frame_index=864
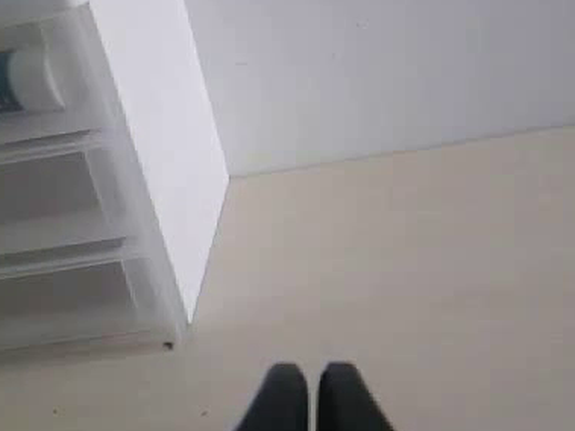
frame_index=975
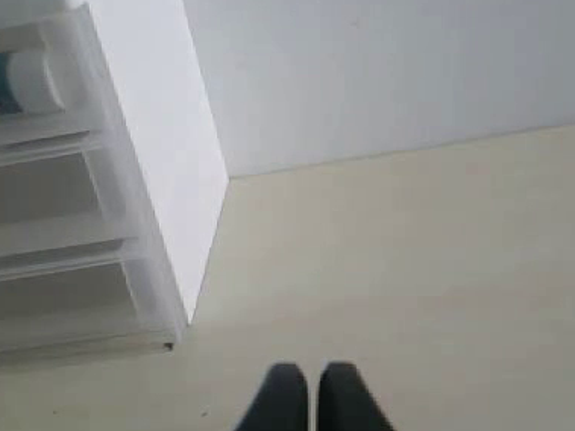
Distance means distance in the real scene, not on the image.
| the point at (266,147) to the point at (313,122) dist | 52 millimetres |
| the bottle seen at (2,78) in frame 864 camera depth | 426 millimetres |
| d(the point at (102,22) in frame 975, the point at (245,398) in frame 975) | 232 millimetres |
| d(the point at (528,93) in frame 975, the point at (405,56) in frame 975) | 118 millimetres |
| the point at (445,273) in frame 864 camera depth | 516 millimetres |
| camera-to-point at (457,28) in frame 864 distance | 645 millimetres |
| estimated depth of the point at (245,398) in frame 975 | 443 millimetres |
